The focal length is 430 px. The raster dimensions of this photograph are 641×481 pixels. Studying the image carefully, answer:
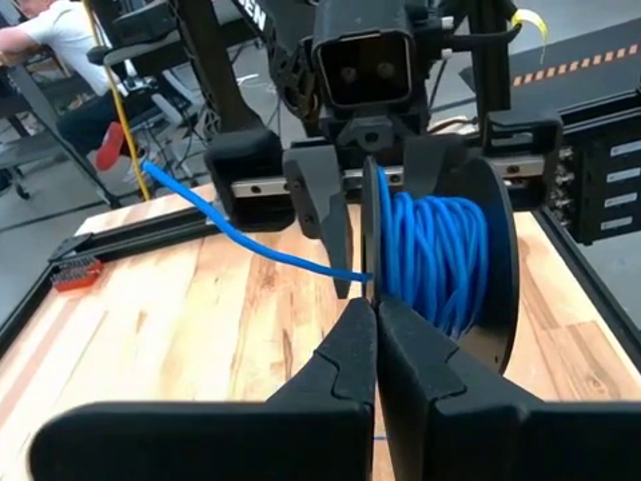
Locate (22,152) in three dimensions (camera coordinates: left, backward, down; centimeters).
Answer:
(205.0, -301.3, -60.2)

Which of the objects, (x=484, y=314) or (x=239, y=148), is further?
(x=239, y=148)

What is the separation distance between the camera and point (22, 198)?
142.14 inches

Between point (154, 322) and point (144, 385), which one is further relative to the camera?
point (154, 322)

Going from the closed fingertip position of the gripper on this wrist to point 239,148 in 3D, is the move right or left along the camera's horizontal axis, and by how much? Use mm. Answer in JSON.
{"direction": "left", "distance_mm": 58}

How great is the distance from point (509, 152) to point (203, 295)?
0.47 metres

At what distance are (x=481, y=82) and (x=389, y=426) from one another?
1.827 feet

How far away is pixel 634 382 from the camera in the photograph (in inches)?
12.88

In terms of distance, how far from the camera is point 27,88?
2.40m

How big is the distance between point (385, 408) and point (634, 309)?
136.0 cm

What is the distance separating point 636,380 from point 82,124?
8.844 ft

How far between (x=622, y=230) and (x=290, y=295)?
1.714 ft

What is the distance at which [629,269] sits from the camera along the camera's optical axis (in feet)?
4.08

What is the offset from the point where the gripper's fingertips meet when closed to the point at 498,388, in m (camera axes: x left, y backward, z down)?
(-0.012, 0.048, 0.001)

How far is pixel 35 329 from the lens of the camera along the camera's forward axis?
25.63 inches

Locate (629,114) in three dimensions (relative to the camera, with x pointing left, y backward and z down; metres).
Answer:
(-0.419, -0.569, -0.171)

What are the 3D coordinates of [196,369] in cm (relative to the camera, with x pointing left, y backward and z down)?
(13.9, -48.9, 14.5)

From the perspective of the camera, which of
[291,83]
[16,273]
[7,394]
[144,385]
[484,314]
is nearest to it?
[484,314]

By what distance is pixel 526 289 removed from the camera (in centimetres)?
42.9

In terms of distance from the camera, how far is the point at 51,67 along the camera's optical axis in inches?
105.74

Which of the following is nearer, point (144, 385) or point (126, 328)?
point (144, 385)

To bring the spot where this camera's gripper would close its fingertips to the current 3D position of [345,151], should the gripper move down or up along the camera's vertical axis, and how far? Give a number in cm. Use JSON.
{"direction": "up", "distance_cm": 6.9}

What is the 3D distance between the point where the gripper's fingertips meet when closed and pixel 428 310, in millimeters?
24

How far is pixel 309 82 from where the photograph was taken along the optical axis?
0.30m

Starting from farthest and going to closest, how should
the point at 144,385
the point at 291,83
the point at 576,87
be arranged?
the point at 576,87
the point at 144,385
the point at 291,83

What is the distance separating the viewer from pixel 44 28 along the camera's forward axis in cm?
221.9

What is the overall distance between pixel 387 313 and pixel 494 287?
0.05 m
